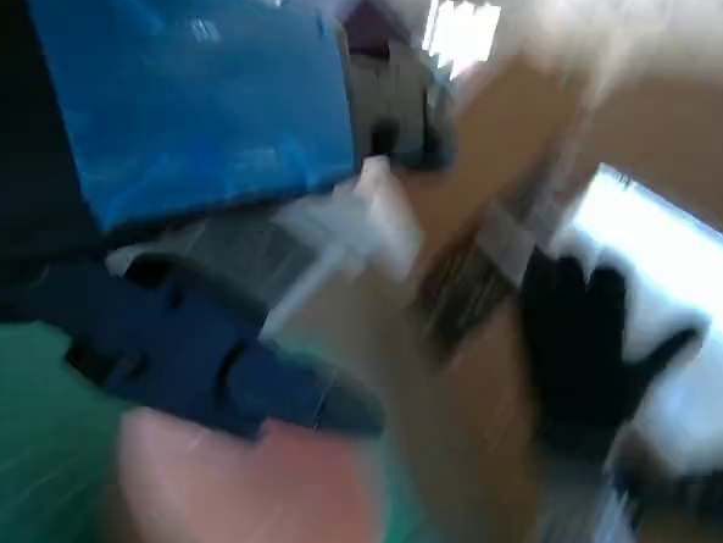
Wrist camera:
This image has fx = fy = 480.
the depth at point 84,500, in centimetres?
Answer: roughly 30.3 centimetres
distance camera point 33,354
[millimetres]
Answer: roughly 356 millimetres
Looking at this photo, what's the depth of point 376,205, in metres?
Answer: roughly 1.238 metres
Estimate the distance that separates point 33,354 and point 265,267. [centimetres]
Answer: roughly 113.9 centimetres
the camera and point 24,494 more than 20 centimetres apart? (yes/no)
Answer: yes
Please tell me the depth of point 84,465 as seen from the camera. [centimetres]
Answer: roughly 32.1 centimetres
